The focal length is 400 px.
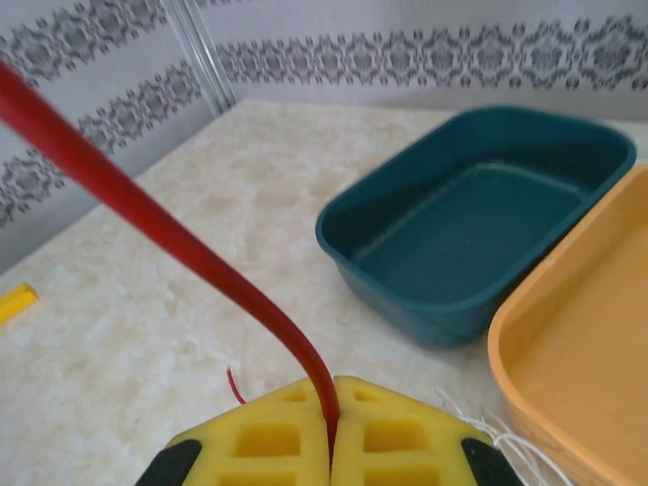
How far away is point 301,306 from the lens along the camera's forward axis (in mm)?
359

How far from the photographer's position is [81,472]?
0.975ft

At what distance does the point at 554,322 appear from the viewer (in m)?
0.27

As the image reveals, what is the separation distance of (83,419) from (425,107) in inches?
21.07

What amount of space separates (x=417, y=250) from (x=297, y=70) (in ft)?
1.41

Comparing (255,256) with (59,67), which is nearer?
(255,256)

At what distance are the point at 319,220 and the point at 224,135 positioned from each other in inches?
16.60

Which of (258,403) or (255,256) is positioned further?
(255,256)

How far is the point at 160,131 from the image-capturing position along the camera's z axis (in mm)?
722

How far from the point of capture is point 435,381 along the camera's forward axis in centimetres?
27.8

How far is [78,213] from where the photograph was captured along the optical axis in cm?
64.5

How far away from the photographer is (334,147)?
1.804ft

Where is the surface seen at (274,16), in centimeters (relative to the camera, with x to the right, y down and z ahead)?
(-7.5, -35.3, 60.5)

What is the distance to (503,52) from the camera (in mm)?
453

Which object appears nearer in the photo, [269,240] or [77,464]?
[77,464]

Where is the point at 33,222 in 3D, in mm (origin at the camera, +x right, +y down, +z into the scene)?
(-442, -38, 600)

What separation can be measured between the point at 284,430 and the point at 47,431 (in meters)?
0.37
